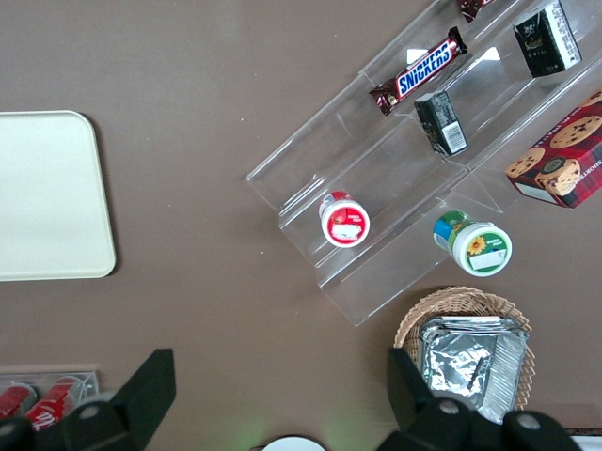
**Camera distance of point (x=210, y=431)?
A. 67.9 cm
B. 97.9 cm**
A

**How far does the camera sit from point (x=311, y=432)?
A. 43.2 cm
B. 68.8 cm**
B

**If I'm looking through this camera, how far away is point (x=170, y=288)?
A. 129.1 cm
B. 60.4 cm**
B

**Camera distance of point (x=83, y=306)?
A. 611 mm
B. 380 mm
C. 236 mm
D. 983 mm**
A

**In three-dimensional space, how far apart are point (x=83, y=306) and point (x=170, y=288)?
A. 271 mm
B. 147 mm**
B

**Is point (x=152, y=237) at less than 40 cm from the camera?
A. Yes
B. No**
B

